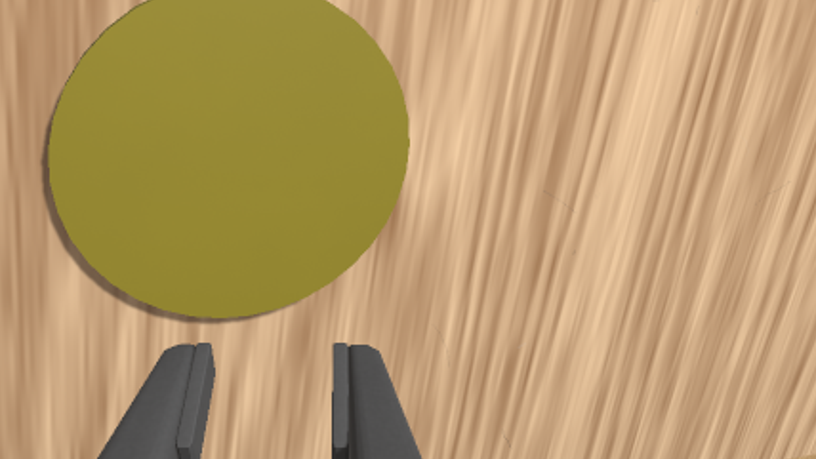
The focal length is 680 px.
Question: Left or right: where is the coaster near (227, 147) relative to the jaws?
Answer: left

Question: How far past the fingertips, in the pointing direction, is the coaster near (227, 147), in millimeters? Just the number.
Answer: 83

